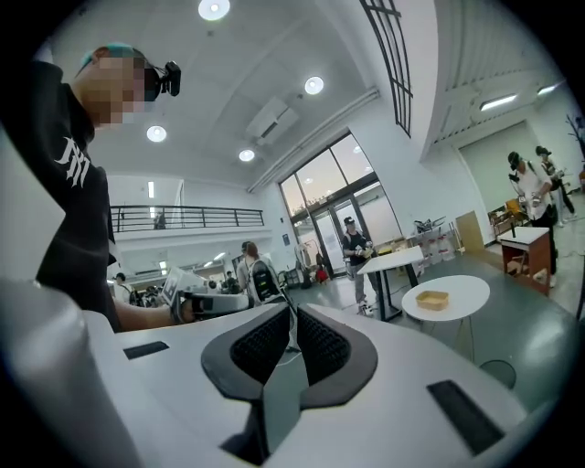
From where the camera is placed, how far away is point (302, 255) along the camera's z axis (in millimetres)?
4814

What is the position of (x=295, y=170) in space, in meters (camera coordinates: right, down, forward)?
(0.098, -2.618, 5.163)

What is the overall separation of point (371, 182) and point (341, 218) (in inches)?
57.15

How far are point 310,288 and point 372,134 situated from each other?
17.021 feet

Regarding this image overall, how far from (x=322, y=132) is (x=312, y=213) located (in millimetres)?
2799

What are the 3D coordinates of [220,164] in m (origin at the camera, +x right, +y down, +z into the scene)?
(-2.983, -3.002, 4.966)

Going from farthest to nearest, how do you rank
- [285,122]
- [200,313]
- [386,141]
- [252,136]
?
[252,136] → [285,122] → [386,141] → [200,313]

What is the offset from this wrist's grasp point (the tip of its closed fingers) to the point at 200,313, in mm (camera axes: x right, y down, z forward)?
(-142, 70, 77)

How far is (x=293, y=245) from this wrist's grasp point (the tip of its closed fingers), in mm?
5075

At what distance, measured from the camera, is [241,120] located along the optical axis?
3.599m

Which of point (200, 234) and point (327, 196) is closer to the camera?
point (200, 234)

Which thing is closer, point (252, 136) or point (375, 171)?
point (375, 171)

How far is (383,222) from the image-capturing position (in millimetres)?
3607

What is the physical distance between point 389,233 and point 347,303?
2413mm

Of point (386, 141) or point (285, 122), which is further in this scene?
point (285, 122)

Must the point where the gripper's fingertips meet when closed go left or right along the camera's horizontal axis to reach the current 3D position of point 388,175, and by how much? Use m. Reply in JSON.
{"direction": "right", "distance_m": 2.607}

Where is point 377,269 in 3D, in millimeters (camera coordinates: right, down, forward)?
(880, 340, 1312)

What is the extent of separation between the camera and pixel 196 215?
4.086m

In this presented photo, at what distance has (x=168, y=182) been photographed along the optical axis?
155.51 inches

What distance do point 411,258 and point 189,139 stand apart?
20.491ft

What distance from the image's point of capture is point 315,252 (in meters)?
4.797

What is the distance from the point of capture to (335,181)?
434.5 cm

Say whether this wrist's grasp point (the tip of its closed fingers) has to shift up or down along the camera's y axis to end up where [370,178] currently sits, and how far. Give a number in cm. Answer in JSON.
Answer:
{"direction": "up", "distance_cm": 179.6}

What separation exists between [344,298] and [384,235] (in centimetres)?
220.9

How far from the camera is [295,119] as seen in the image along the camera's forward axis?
3.589 metres

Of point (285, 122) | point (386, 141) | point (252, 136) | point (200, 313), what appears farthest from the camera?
point (252, 136)

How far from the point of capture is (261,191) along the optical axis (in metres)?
5.914
